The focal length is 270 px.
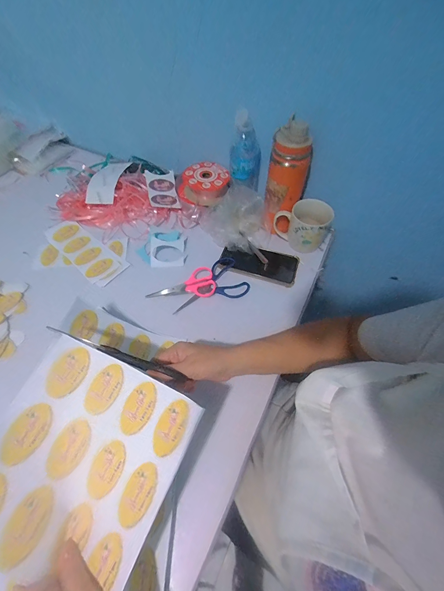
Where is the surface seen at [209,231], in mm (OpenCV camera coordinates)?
(-28, -144, 602)

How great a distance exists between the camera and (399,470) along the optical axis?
0.229m

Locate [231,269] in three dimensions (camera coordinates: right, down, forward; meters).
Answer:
(0.020, -0.055, 0.578)

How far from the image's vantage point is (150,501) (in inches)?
11.34

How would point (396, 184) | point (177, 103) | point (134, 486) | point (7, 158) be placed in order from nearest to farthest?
1. point (134, 486)
2. point (396, 184)
3. point (177, 103)
4. point (7, 158)

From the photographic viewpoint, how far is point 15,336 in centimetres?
51.1

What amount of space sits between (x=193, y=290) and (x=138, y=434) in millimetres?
291

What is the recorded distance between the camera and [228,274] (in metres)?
0.580

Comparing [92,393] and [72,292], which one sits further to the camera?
[72,292]

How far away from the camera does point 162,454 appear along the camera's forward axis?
30.2 centimetres

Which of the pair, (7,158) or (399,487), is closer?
(399,487)

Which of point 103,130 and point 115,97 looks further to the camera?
point 103,130

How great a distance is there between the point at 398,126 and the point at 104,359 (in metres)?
0.463

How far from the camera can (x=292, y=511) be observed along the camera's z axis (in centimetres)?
26.5

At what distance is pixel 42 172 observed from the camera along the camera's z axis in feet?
2.515

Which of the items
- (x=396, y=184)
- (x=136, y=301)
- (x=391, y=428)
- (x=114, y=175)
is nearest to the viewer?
(x=391, y=428)

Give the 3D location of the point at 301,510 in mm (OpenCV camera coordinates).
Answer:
(77, 207, 258)

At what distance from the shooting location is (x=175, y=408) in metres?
0.317

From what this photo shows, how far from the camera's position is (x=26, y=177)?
2.553 feet

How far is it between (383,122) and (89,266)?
582mm

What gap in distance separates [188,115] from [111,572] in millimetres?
786

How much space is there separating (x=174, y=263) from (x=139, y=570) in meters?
0.489

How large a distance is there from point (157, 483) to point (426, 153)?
523mm
